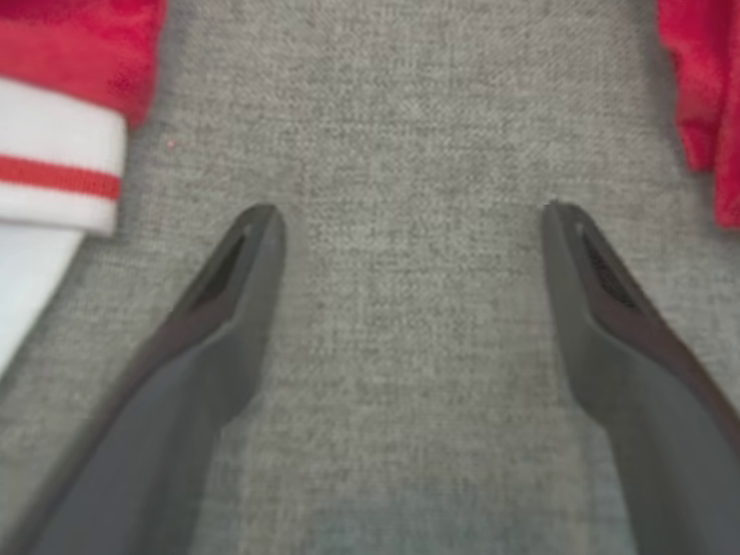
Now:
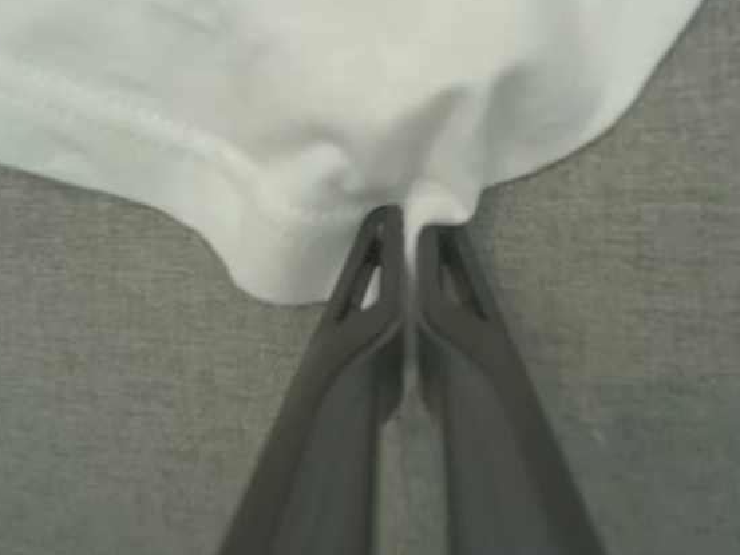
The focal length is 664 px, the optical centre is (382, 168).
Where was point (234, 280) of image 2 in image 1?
out of view
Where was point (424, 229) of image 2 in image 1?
out of view
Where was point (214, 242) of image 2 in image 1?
out of view
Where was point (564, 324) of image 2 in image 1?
out of view
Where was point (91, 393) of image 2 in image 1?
out of view
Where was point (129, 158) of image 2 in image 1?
out of view
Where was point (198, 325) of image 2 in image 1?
out of view
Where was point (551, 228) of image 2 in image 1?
out of view
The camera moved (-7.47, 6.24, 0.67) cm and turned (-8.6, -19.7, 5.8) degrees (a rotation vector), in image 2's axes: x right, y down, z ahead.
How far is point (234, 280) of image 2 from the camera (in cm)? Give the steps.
Same point in image 1: out of view, so can't triangulate
Estimated depth ≈ 11.3 cm
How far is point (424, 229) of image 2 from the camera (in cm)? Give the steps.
Same point in image 1: out of view, so can't triangulate
Estimated depth ≈ 9.6 cm
